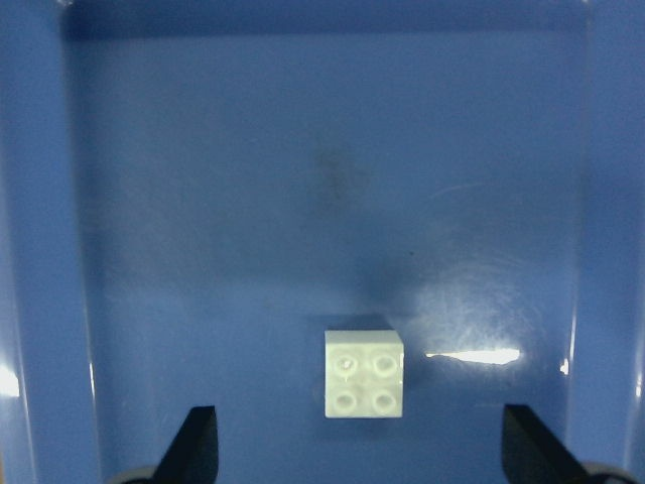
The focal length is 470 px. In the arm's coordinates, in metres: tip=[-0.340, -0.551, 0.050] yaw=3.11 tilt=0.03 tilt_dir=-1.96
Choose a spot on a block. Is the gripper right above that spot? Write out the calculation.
Block: pixel (364, 360)
Where the gripper would land: (354, 370)
Error right in the image ≈ 0.005 m
Error up in the image ≈ 0.004 m
Image right, in the arm's axes = (cos(yaw), sin(yaw)) = (cos(3.11), sin(3.11)) = (-1.000, 0.032)
Image up, in the arm's axes = (-sin(yaw), cos(yaw)) = (-0.032, -1.000)
Move = error right × image right + error up × image up = 0.005 × (-1.000, 0.032) + 0.004 × (-0.032, -1.000) = (-0.005, -0.004) m
New position = tip + move = (-0.340, -0.551) + (-0.005, -0.004) = (-0.345, -0.555) m
Distance to move = √((-0.005)² + (-0.004)²) = 0.006 m
Lined up (within 0.02 m)? 0.006 < 0.02, so yes
